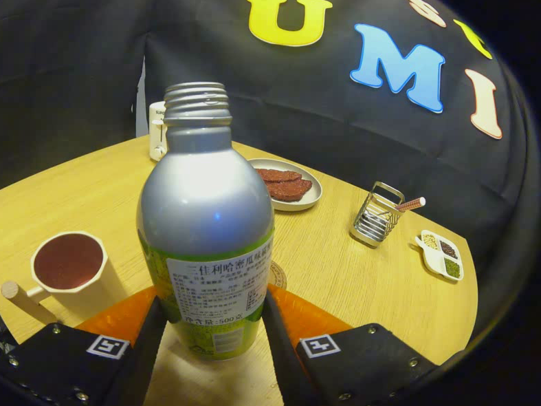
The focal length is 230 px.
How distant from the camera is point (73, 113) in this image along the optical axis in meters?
0.602

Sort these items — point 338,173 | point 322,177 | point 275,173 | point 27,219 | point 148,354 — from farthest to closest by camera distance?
point 338,173 > point 322,177 > point 275,173 > point 27,219 > point 148,354

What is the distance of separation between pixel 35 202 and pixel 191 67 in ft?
2.863

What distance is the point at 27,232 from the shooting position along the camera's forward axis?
0.700ft

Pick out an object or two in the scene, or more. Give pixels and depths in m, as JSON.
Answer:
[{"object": "bottle", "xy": [206, 218], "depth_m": 0.074}, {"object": "plate", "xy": [313, 193], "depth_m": 0.490}, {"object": "coaster", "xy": [278, 275], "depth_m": 0.297}, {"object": "cup", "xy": [69, 265], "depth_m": 0.155}]

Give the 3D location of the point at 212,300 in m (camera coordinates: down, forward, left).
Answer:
(0.049, 0.088, 0.023)

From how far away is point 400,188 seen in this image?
0.687 m

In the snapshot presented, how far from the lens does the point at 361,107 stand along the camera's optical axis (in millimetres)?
635

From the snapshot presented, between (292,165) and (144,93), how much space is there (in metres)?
1.006

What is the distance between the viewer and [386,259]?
1.213 ft

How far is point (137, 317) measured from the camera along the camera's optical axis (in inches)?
3.34

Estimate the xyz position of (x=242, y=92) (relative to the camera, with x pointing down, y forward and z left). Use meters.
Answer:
(-0.487, 0.770, 0.086)

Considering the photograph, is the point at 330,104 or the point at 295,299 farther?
the point at 330,104

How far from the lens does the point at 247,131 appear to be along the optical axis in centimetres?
84.0

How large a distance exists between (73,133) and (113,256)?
856mm

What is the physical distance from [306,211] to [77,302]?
41.7 cm

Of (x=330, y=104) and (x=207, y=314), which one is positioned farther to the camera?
(x=330, y=104)

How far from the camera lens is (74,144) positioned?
2.224ft
